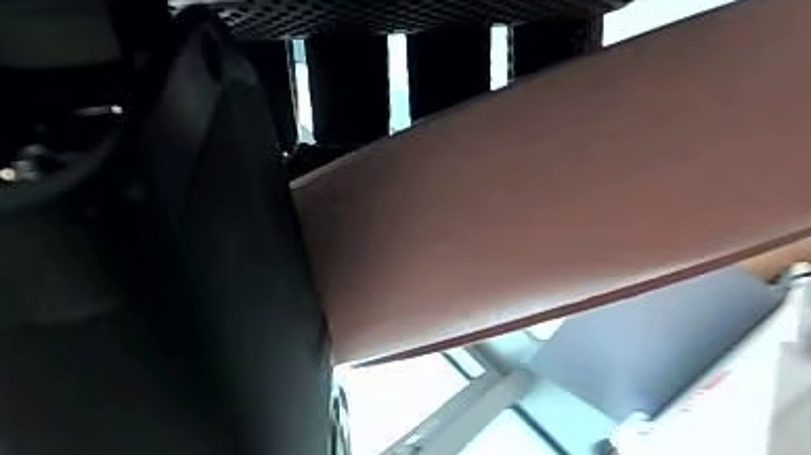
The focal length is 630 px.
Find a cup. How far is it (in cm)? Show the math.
Position in the image: (642, 152)
Endpoints: (643, 36), (725, 265)
Size in pixels = √((725 − 643)² + (265 − 36)²) = 243 px
Real size ≈ 3.4 cm
Depth = focal length × real size ÷ size in pixels = 630 × 3.4 ÷ 243 = 8.8 cm
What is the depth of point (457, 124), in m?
0.084
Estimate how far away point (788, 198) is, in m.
0.082
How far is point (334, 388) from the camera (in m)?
0.083
